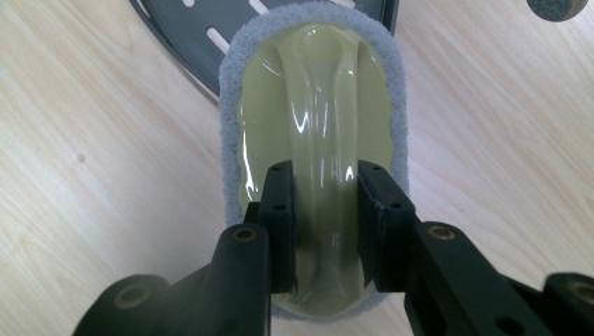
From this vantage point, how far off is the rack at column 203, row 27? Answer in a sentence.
The rack at column 203, row 27 has a depth from the camera of 0.234 m.
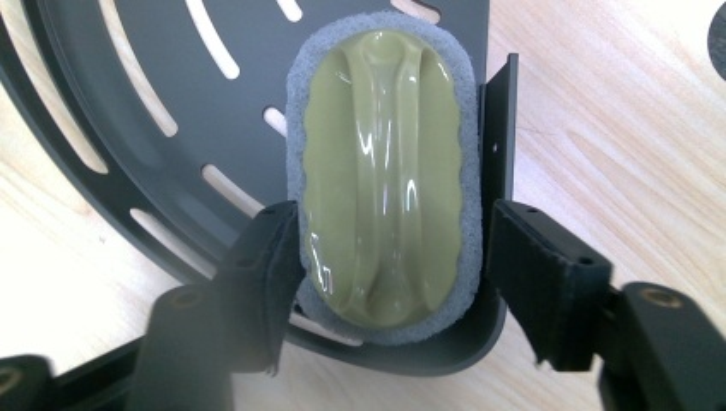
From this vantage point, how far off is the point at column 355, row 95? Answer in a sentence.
The point at column 355, row 95 has a depth from the camera of 0.128 m.
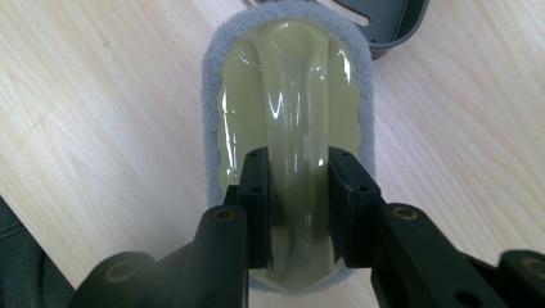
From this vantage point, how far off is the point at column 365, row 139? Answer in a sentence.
The point at column 365, row 139 has a depth from the camera of 0.129 m.
